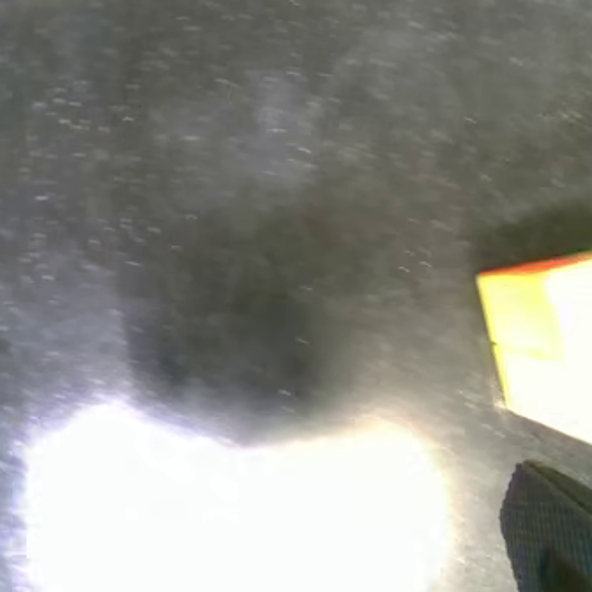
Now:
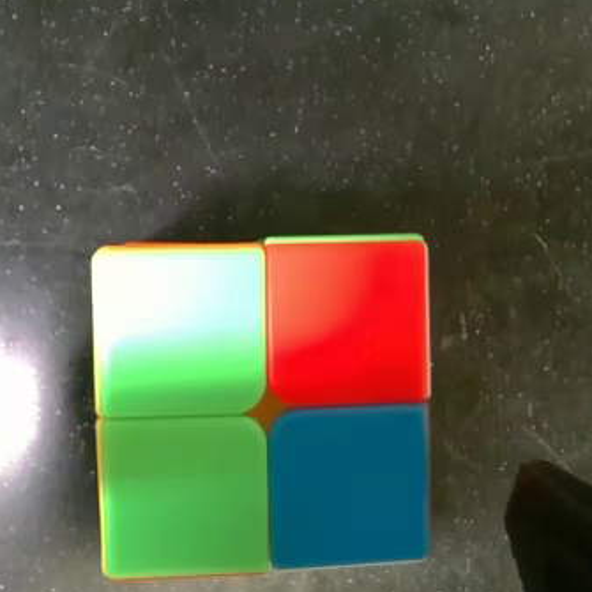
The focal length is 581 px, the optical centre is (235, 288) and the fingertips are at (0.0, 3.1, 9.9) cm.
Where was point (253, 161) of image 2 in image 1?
[538, 209]
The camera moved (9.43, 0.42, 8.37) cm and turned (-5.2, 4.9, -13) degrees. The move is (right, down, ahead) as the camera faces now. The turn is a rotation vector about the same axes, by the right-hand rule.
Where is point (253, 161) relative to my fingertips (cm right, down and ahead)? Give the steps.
In image 1: (538, 209)
Lens distortion: small
Without the rotation = (538, 209) rotated by (5.2, -4.9, 13) degrees = (496, 222)
Shift in x = 496 - 253 = 243 px
Pixels from centre = 496 - 235 = 261 px
Depth = (focal length * move right - pixels from centre * move ahead) / shift = (581 * 9.43 - 261 * 8.37) / 243 = (5478.83 - 2184.57) / 243 = 3294.26 / 243 = 13.6 cm
Right of the camera = (x - centre x) * depth / focal length = (253 - 235) * 13.6 / 581 = 0.4 cm
Down from the camera = (y - centre y) * depth / focal length = (161 - 288) * 13.6 / 581 = -3.0 cm
Offset = (right, down, depth) - fingertips = (0.4, -3.0, 13.6) - (0.0, 3.1, 9.9) = (0.4, -6.1, 3.7) cm
Is that point where the fingertips would close? no
